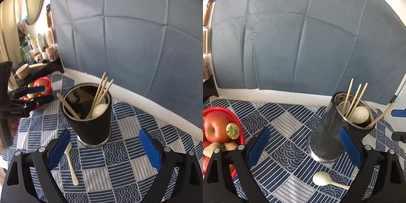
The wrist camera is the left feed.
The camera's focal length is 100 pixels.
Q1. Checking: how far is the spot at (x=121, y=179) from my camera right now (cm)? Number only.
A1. 20.4

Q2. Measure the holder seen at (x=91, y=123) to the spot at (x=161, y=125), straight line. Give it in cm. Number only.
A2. 28.7

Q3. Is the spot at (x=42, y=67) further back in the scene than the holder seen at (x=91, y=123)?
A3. yes

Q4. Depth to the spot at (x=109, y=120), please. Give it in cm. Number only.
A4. 22.1

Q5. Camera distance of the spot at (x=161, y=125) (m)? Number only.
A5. 0.304

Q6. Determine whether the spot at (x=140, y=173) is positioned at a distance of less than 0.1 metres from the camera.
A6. no

